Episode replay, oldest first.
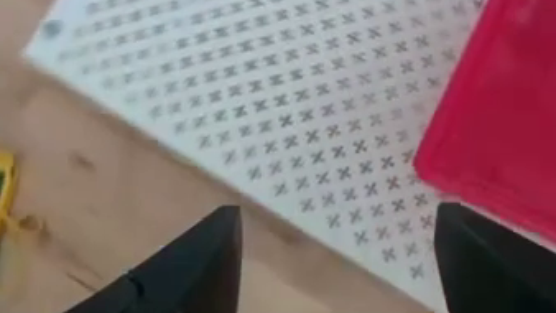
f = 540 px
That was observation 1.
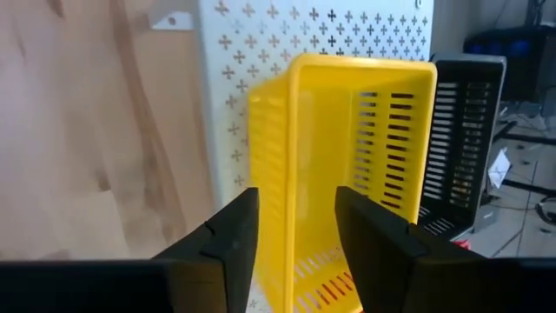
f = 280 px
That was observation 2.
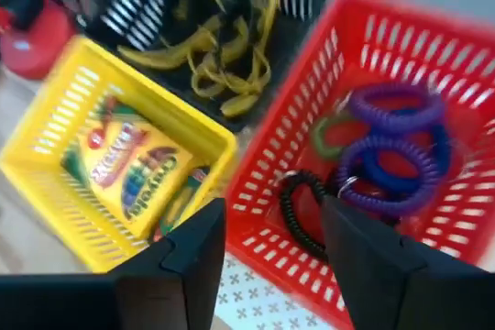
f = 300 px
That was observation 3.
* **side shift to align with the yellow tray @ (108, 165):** 5 inches left
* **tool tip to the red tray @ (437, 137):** 5 inches
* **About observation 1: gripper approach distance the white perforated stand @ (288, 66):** 7 inches
